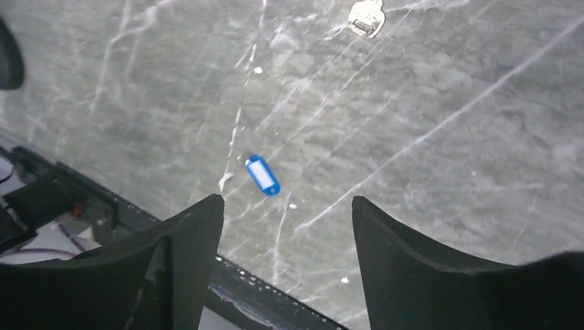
- is pixel (335, 68) more distant from the lens than pixel (334, 285)
A. No B. Yes
- A
- Which is the more faraway one, pixel (485, 225) or pixel (184, 214)?
A. pixel (485, 225) B. pixel (184, 214)
- A
- Camera-to-pixel (218, 216) range?
A. 0.034 m B. 0.090 m C. 0.147 m D. 0.055 m
- C
